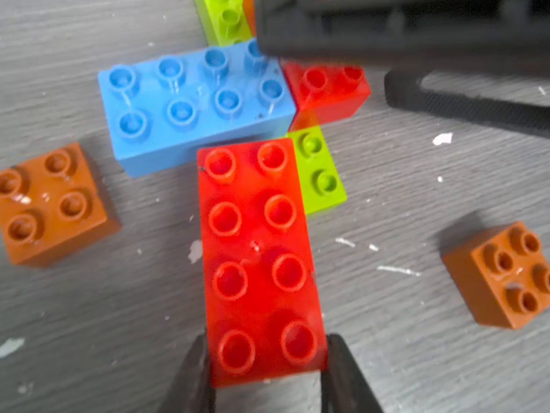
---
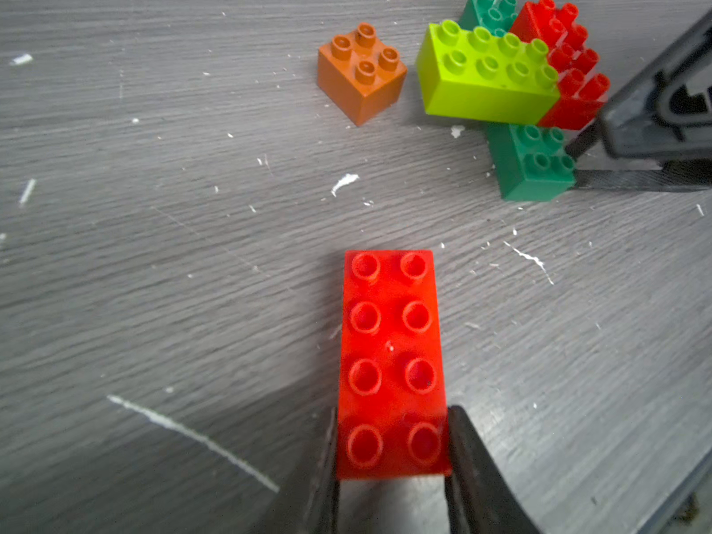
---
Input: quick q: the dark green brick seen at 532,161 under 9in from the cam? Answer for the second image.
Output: Yes
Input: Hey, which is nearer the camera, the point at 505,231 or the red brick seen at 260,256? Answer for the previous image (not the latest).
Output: The red brick seen at 260,256.
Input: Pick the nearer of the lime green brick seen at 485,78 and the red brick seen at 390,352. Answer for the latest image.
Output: The red brick, it seems.
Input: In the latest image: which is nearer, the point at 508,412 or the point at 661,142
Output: I'd say the point at 661,142.
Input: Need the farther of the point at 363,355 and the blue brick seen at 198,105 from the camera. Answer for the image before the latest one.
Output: The point at 363,355 lies farther out.
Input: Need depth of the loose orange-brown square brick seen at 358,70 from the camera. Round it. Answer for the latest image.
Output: The depth is 5in.
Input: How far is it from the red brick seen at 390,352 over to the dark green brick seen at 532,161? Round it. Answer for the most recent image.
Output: Around 5in.
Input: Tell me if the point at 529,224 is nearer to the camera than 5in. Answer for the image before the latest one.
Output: No
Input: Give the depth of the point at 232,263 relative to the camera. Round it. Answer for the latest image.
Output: 5in from the camera.
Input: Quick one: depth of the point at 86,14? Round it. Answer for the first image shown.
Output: It's about 6in away.
